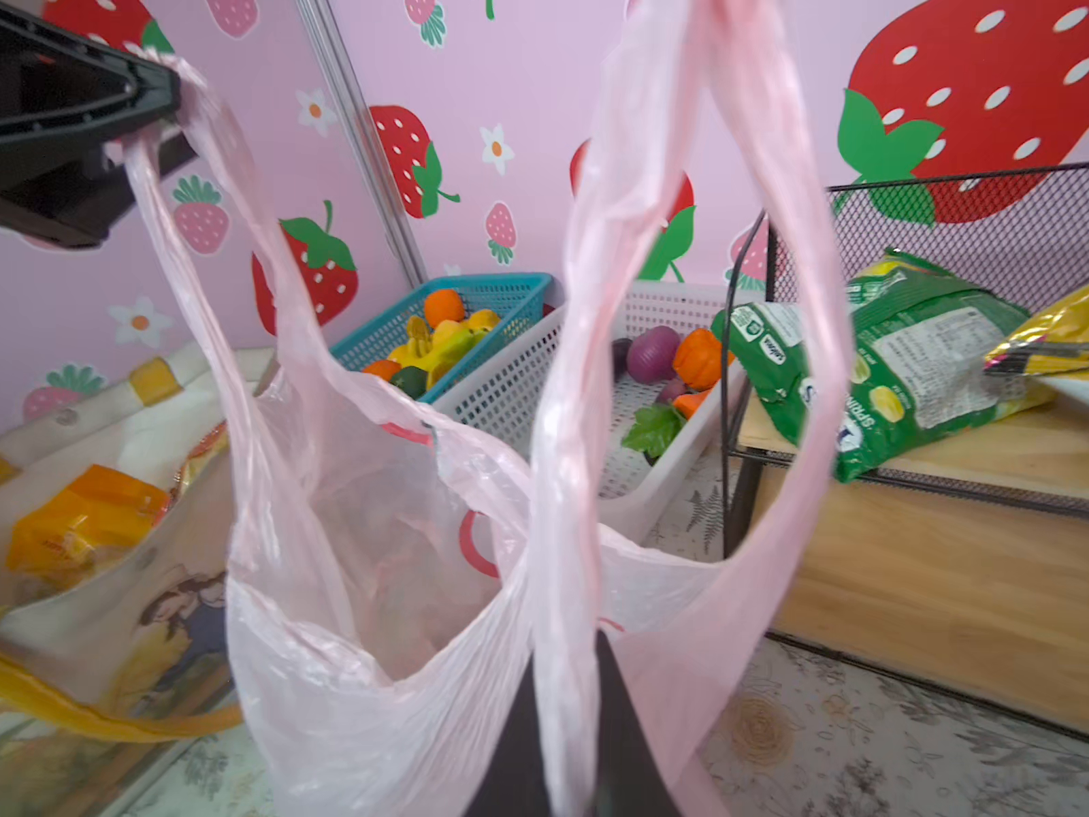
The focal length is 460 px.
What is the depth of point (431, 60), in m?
0.650
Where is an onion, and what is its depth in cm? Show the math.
Location: (653, 347)
Edge pixels: (648, 383), (657, 327)
Size in pixels = sqrt((657 - 648)^2 + (383 - 327)^2) = 57 px
True size ≈ 6.6 cm
Depth = focal length * true size / size in pixels = 460 * 6.6 / 57 = 53.3 cm
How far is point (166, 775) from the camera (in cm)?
34.5
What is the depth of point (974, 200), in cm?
38.8
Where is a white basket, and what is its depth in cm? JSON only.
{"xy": [490, 401], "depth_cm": 52.4}
